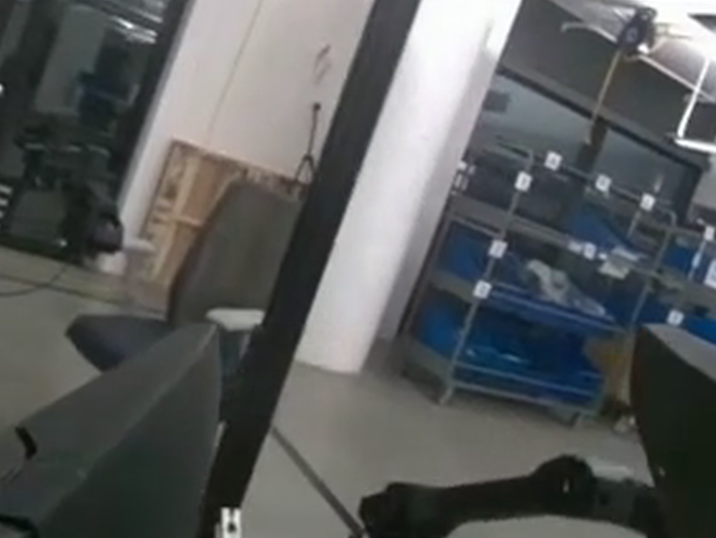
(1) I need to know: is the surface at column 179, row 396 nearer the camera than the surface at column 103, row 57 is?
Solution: Yes
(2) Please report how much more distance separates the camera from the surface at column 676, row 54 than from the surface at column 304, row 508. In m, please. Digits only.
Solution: 2.13
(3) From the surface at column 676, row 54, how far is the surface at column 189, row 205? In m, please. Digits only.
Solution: 3.22
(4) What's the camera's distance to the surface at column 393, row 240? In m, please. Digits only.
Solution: 4.82
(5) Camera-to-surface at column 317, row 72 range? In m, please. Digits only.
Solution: 4.82
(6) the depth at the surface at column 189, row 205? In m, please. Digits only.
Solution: 4.79
